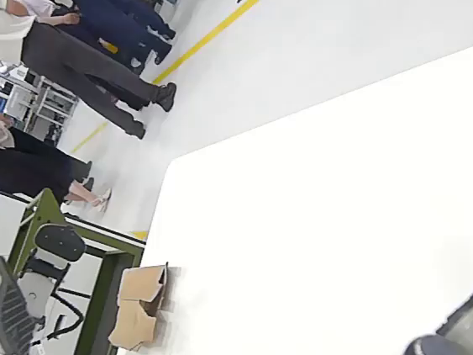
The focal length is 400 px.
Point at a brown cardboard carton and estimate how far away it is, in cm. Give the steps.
Pixel: (143, 287)
Opposite edges: (129, 348), (146, 268)
Span in pixels = sqrt((146 - 129)^2 + (348 - 268)^2) = 82 px
Physical span: about 13.5 cm
Distance = focal length * physical span / span in pixels = 400 * 13.5 / 82 = 65.9 cm
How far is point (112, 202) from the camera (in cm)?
311.6
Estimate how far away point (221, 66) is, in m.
2.307
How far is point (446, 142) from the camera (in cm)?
33.8
